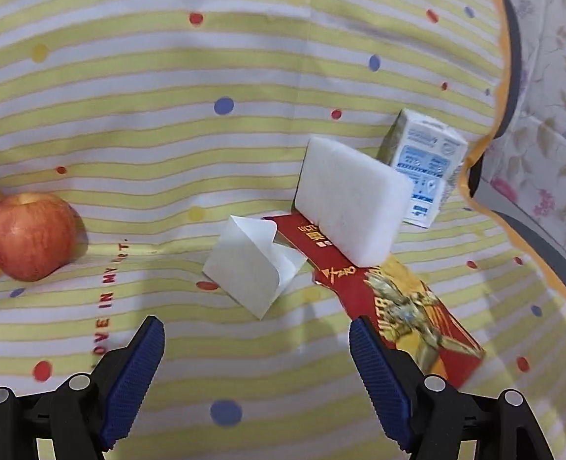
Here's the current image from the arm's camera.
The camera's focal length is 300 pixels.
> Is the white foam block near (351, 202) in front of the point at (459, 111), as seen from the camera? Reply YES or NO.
YES
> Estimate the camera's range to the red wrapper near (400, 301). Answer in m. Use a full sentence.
In this image, the depth of the red wrapper near (400, 301) is roughly 0.192 metres.
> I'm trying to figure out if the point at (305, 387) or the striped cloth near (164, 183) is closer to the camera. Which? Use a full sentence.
Of the point at (305, 387) and the striped cloth near (164, 183), the one in front from the camera's view is the point at (305, 387).
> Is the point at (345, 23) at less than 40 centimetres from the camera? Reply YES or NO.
YES
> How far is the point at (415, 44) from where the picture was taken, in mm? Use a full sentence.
The camera is separated from the point at (415, 44) by 227 millimetres.
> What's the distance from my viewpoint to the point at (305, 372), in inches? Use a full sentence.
The estimated depth of the point at (305, 372) from the camera is 5.9 inches.
